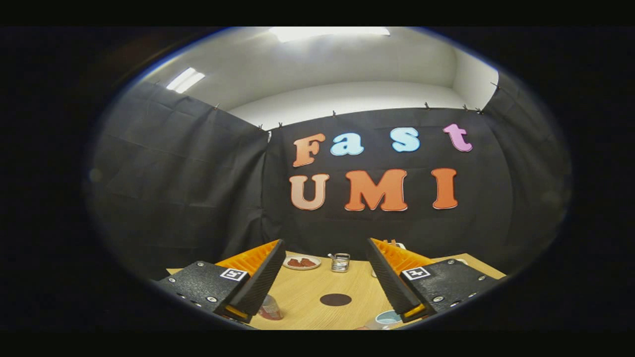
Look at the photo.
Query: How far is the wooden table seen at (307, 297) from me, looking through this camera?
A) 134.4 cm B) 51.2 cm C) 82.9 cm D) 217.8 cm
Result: B
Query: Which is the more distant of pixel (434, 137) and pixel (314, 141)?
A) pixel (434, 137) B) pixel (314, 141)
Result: B
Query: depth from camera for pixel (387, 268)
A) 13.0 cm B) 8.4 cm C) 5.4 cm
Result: B
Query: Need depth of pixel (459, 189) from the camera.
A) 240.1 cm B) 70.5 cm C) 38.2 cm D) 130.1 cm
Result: B
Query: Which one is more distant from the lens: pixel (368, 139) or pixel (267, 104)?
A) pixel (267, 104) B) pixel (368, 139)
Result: A
